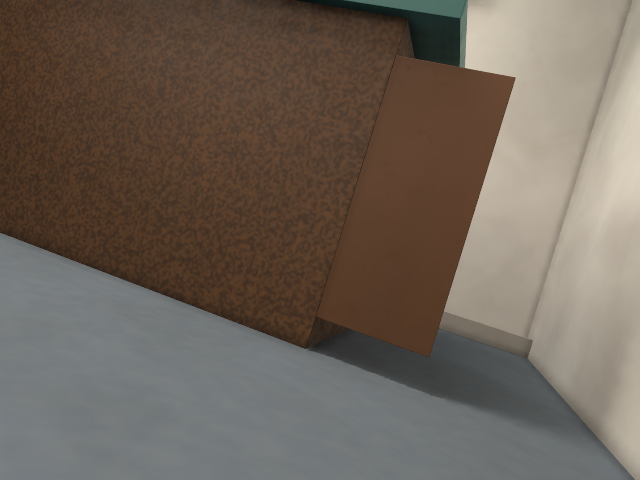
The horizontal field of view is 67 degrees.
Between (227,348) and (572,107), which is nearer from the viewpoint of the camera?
(227,348)

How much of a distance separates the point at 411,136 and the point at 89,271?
2.933ft

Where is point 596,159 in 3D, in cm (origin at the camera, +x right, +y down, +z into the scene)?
(122.1, -35.5, 214.0)

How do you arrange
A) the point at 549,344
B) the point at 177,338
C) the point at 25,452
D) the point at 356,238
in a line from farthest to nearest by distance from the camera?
the point at 549,344
the point at 356,238
the point at 177,338
the point at 25,452

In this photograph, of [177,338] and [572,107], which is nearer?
[177,338]

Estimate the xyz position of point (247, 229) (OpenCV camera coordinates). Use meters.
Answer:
(-0.182, -0.026, 1.215)

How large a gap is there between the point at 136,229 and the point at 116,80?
0.428 meters

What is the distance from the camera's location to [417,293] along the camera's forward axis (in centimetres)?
109.3

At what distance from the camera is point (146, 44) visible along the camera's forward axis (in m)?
1.338

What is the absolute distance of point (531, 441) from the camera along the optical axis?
0.964 m

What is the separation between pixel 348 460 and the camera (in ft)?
2.061

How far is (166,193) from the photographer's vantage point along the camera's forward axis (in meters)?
1.286

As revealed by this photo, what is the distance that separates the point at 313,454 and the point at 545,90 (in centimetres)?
248.9

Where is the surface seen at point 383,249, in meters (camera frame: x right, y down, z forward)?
(0.147, 0.022, 1.122)

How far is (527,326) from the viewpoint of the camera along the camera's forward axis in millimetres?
2471

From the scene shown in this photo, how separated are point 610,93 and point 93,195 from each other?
2.275 meters

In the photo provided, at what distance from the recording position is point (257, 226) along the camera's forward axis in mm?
1208

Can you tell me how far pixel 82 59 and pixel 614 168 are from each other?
5.995 ft

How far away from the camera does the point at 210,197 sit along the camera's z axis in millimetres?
1250

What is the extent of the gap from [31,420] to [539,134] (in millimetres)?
2592

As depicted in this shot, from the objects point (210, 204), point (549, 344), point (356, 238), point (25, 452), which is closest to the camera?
point (25, 452)

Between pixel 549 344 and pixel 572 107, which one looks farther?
pixel 572 107

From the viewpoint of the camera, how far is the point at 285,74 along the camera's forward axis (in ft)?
3.998
